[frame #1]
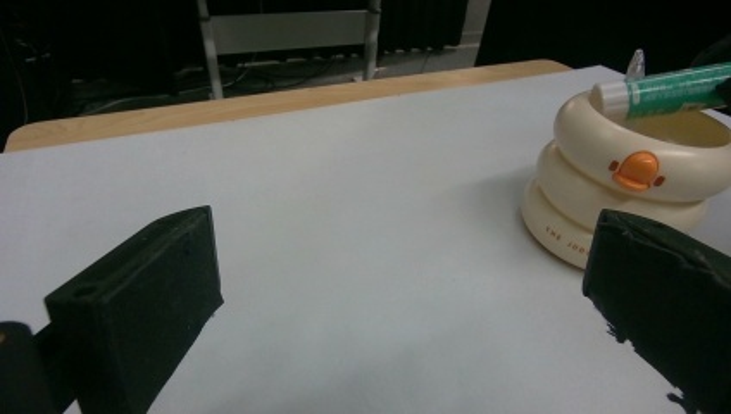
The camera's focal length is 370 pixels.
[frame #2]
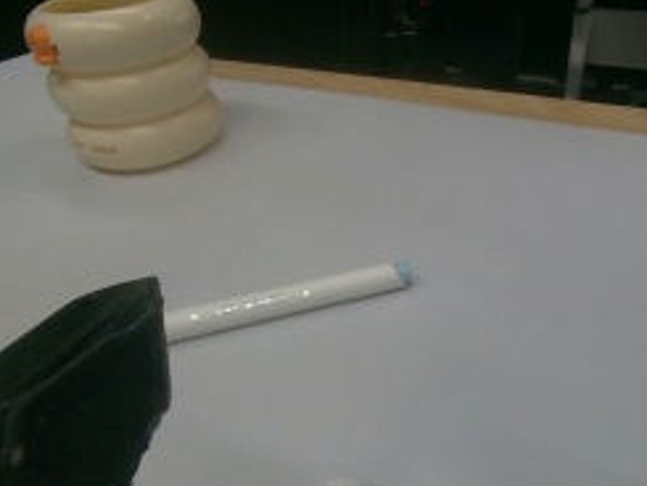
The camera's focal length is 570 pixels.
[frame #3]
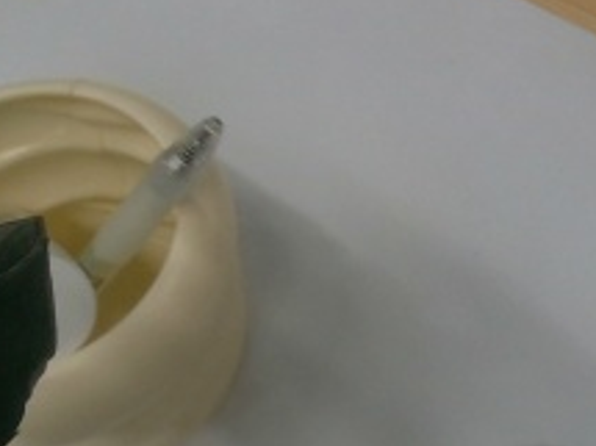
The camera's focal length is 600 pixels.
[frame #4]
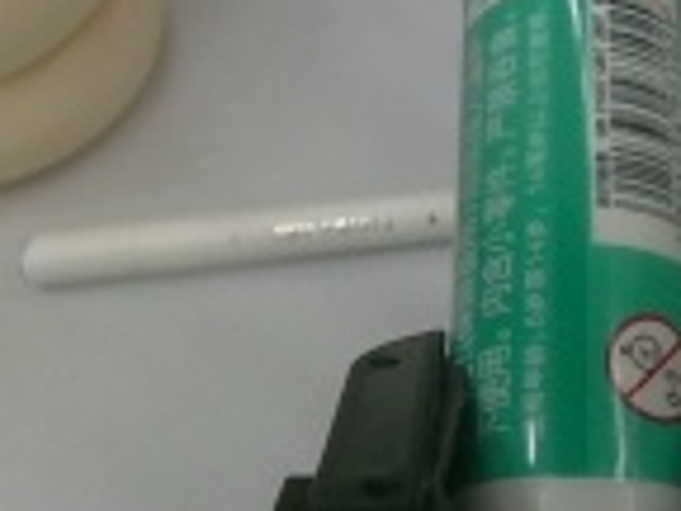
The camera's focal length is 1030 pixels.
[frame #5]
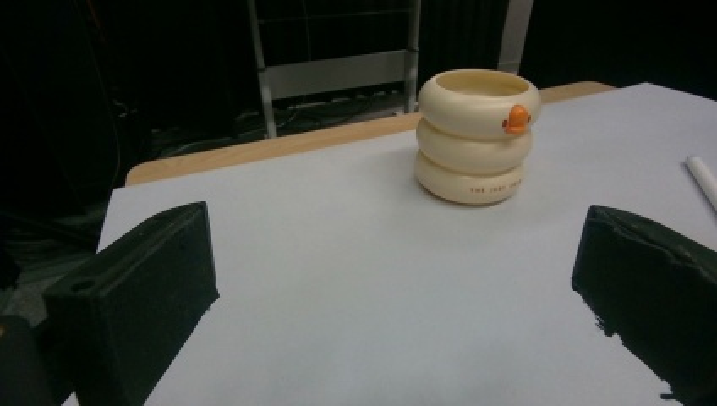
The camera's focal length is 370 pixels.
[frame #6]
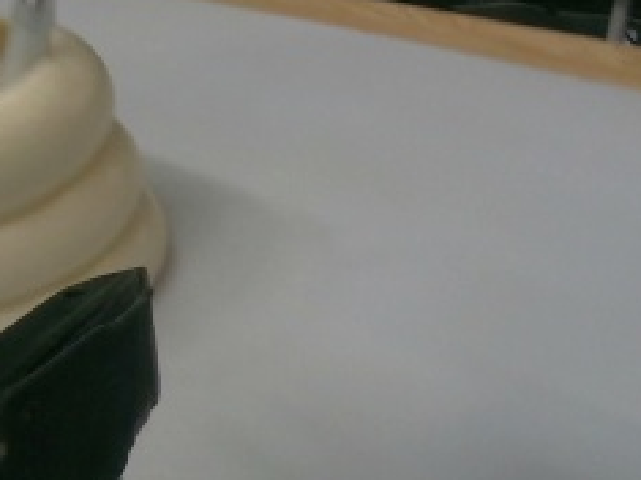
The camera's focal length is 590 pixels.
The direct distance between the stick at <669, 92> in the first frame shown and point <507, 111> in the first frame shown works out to 239mm.
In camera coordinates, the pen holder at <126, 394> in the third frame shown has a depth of 137mm.
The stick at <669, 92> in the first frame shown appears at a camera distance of 215mm.
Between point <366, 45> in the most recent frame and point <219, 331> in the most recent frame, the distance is 245mm.
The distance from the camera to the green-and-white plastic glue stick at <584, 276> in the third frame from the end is 94mm.
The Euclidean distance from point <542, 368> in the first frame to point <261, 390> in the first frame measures 147mm.
